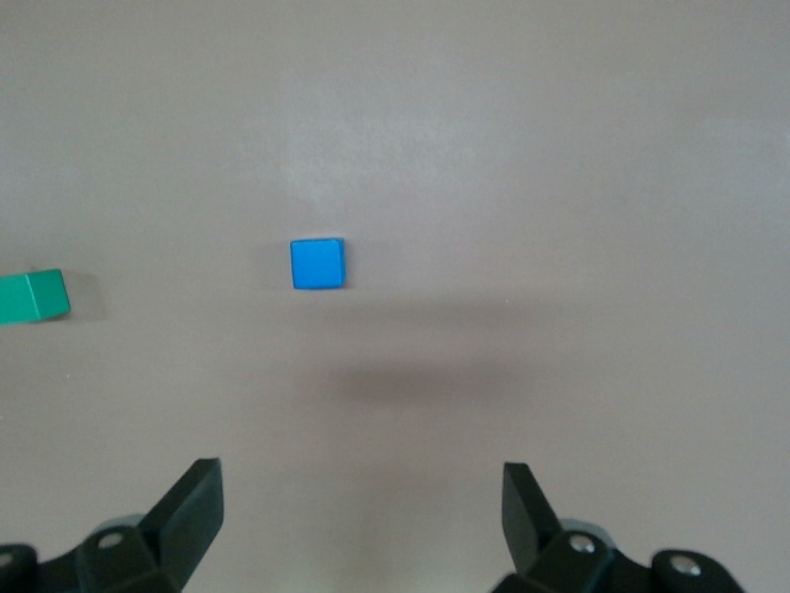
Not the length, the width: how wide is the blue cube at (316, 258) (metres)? 0.054m
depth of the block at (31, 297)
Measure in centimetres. 49.0cm
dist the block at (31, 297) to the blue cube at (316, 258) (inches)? 11.8in
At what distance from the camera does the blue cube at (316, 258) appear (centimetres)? 48.5cm
